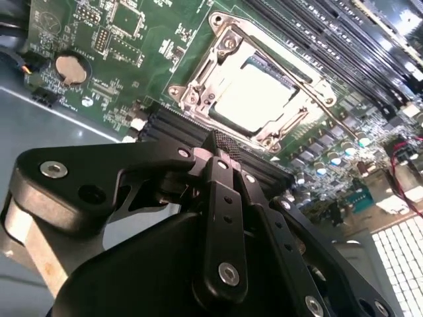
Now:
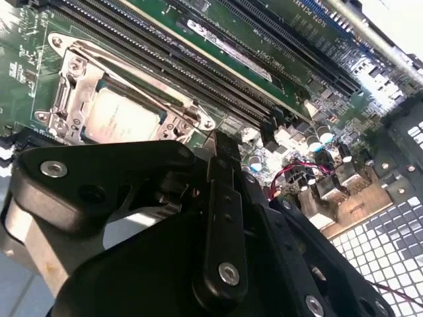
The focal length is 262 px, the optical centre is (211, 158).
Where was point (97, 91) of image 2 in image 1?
[242, 67]
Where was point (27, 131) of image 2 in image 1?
[156, 104]
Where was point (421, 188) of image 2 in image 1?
out of view
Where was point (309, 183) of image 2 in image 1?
[412, 157]
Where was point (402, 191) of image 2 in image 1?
out of view
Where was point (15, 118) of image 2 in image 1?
[148, 92]
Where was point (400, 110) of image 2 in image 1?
out of view
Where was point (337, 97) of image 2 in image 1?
out of view
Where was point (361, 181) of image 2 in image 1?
out of view
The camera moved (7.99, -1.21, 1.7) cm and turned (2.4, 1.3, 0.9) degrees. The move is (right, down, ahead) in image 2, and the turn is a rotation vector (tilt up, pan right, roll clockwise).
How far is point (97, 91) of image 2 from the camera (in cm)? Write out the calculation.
In image 1: (242, 67)
Lens distortion: small
Without the rotation = (242, 67) rotated by (-2.4, -1.3, -0.9) degrees = (234, 79)
Shift in x = 234 − 97 = 137 px
Pixels from centre = 234 − 211 = 23 px
Depth = (focal length × move right − pixels from centre × move ahead) ÷ shift = (262 × 7.99 − 23 × 1.7) ÷ 137 = (2093.38 − 39.1) ÷ 137 = 2054.28 ÷ 137 = 15.0 cm
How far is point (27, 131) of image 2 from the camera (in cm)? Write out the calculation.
In image 1: (156, 104)
Lens distortion: small
Without the rotation = (156, 104) rotated by (-2.4, -1.3, -0.9) degrees = (149, 116)
Shift in x = 149 − 27 = 122 px
Pixels from centre = 149 − 211 = -62 px
Depth = (focal length × move right − pixels from centre × move ahead) ÷ shift = (262 × 7.99 − (-62) × 1.7) ÷ 122 = (2093.38 − (-105.4)) ÷ 122 = 2198.78 ÷ 122 = 18.0 cm
